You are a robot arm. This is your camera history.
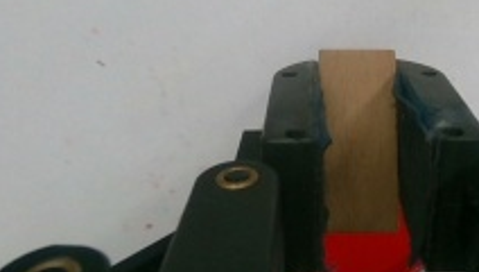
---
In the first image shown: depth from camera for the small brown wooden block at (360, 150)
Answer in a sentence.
I'd say 103 millimetres.

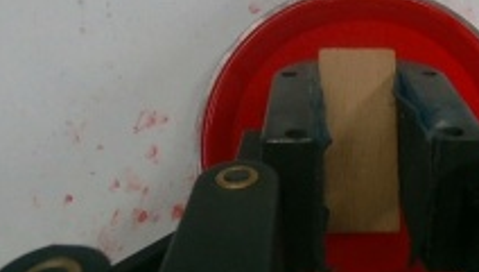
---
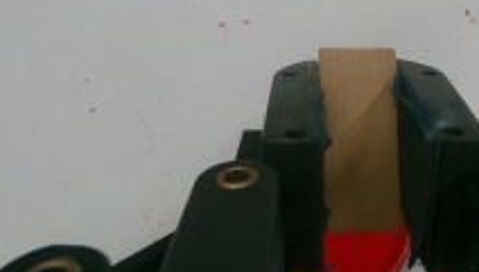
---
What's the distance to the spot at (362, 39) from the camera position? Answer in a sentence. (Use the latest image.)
That's 226 millimetres.

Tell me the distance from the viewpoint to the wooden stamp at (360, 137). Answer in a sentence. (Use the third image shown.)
The wooden stamp at (360, 137) sits about 102 millimetres away.

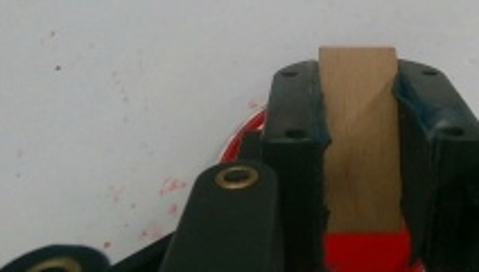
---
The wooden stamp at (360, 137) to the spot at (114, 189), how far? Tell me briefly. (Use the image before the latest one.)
About 155 millimetres apart.

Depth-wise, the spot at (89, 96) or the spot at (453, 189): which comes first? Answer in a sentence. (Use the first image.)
The spot at (453, 189) is the nearer one.

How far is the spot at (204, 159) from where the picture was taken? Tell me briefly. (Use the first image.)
About 204 millimetres.

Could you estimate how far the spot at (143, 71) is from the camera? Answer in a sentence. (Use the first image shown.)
I'd say 222 millimetres.

